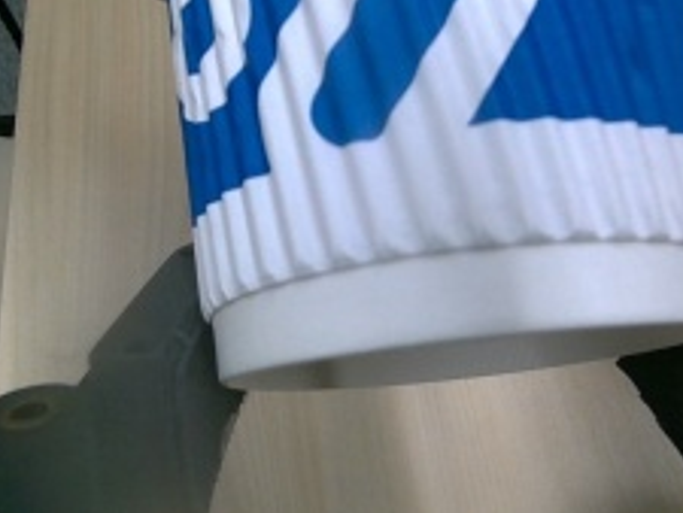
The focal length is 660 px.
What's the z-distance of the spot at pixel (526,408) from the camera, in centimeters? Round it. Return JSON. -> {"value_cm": 21}
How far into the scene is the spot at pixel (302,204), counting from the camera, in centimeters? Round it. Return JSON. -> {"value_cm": 6}
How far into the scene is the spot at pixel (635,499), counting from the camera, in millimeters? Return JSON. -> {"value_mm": 200}
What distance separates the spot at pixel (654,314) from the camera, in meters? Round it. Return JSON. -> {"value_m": 0.06}
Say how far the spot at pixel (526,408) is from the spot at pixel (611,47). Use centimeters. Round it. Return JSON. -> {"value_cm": 17}
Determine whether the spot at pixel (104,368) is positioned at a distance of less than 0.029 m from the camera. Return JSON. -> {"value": false}
